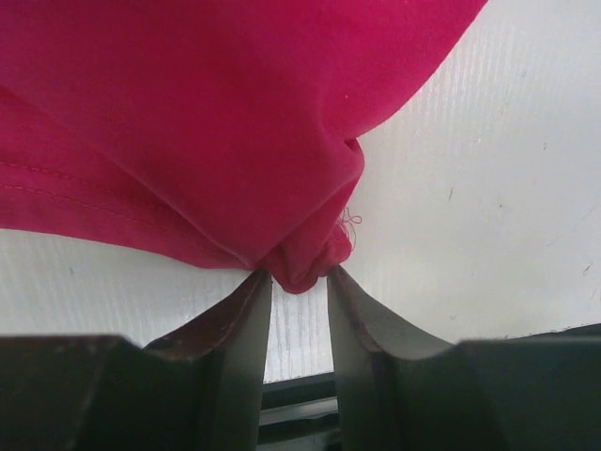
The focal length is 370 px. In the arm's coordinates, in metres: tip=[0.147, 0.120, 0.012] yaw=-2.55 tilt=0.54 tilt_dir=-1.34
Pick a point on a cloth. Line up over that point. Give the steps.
Cloth: pixel (184, 131)
Where the gripper would land: (297, 266)
Gap right in the image ~ -0.037 m
Gap up in the image ~ 0.056 m
Image right, in the arm's axes = (cos(yaw), sin(yaw)) = (cos(-2.55), sin(-2.55)) = (-0.830, -0.558)
Image up, in the arm's axes = (-sin(yaw), cos(yaw)) = (0.558, -0.830)
Move = gap right * image right + gap up * image up = -0.037 * (-0.830, -0.558) + 0.056 * (0.558, -0.830) = (0.062, -0.026) m
Target = tip + move = (0.147, 0.120) + (0.062, -0.026) = (0.209, 0.094) m
Length of the move = sqrt(0.062**2 + (-0.026)**2) = 0.067 m
Lined up to begin with (within 0.02 m)? 0.067 >= 0.02, so no
